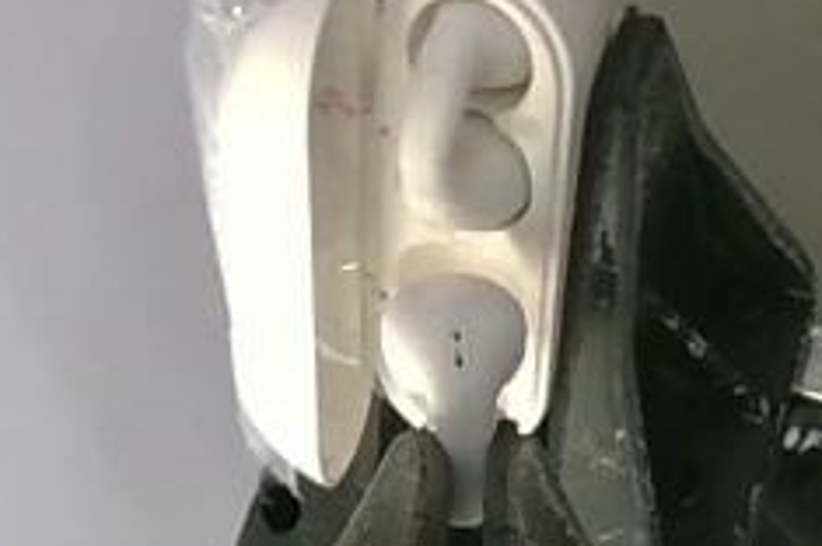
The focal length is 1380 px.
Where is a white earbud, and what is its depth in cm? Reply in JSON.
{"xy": [452, 330], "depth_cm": 15.1}
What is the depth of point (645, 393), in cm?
19.6
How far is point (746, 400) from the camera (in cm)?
21.1
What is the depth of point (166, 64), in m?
0.69
